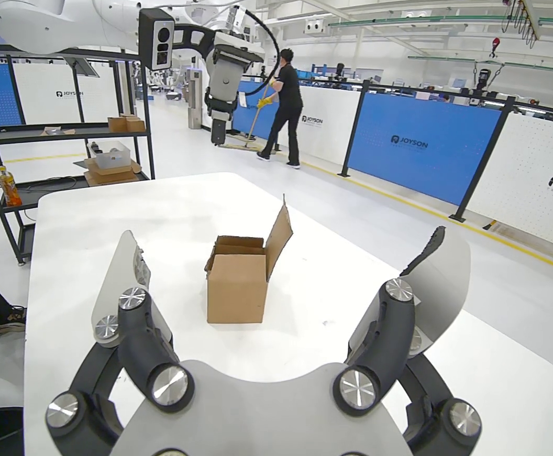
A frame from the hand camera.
[request] Range to the carton near [236, 280]?
A: 2.2 feet
B: 4.5 feet
C: 1.1 feet
D: 0.5 feet
[reply] C
[request] What's the depth to the point at [498, 232]?
A: 12.5 feet
B: 7.7 feet
C: 2.9 feet
D: 4.8 feet
[reply] B
[request] What's the z-distance of the point at [341, 18] from the camera?
A: 25.1 feet
B: 13.7 feet
[reply] B
[request] Check: the point at [374, 419] nearer than 0.1 feet to camera?
A: No
B: Yes
[reply] A
[request] How distant is the carton near [236, 280] from the point at [341, 18]?
A: 8.3 feet
B: 18.2 feet
C: 3.8 feet
D: 1.7 feet
[reply] B
[request] I'd like the distance from the camera to the point at [401, 72].
A: 14.0 feet
B: 23.7 feet
[reply] A
[request] Is the point at [516, 160] further away from the camera than the point at [512, 389]?
A: Yes
B: No
[reply] A
